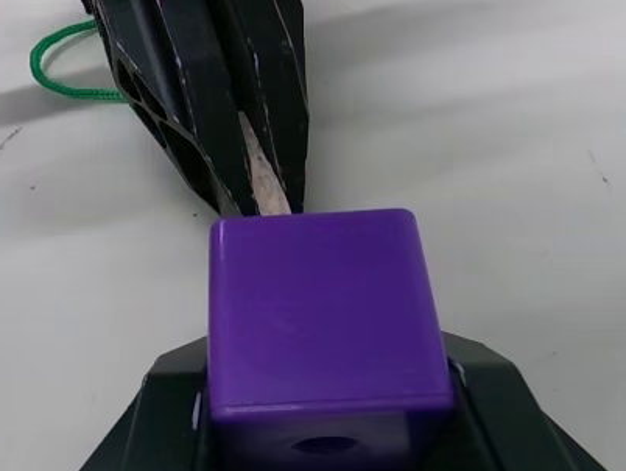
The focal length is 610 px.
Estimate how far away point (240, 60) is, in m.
0.11
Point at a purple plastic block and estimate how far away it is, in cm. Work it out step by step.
Position in the image: (327, 365)
Opposite edges: (210, 349), (440, 337)
Apparent span = sqrt((440 - 210)^2 + (349 - 337)^2) = 230 px
Real span: about 2.8 cm
Distance from the camera = focal length * real span / apparent span = 610 * 2.8 / 230 = 7.4 cm
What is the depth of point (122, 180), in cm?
13.5
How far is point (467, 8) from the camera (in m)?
0.16
